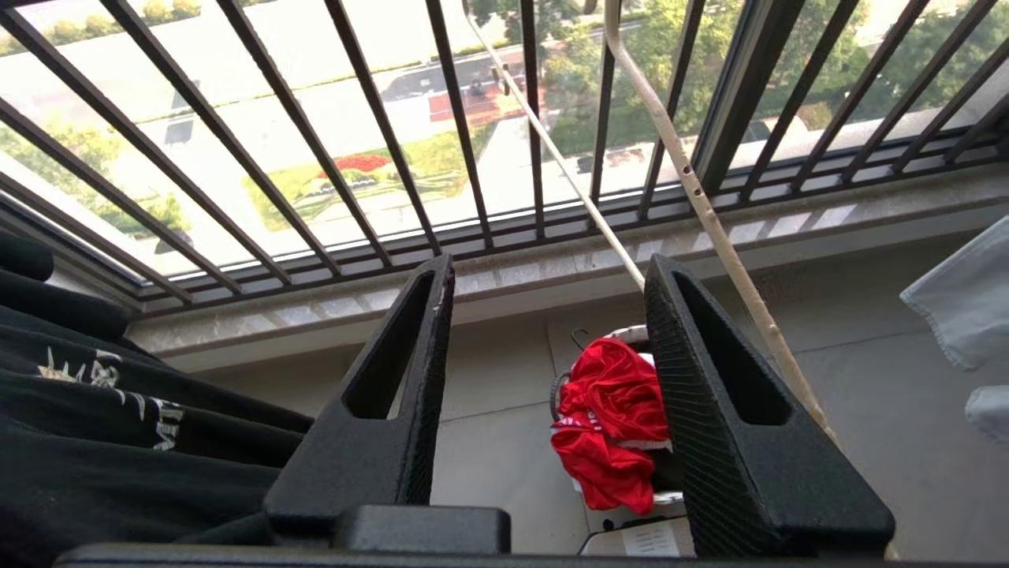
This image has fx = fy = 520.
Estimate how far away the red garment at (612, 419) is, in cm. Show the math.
True size: about 32.9 cm
Opposite edges: (597, 509), (626, 344)
Size in pixels = sqrt((626 - 597)^2 + (509 - 344)^2) = 168 px
Distance = focal length * true size / size in pixels = 520 * 32.9 / 168 = 101.8 cm
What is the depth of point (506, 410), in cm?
143.2
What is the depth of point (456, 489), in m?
1.360
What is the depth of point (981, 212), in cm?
136.3
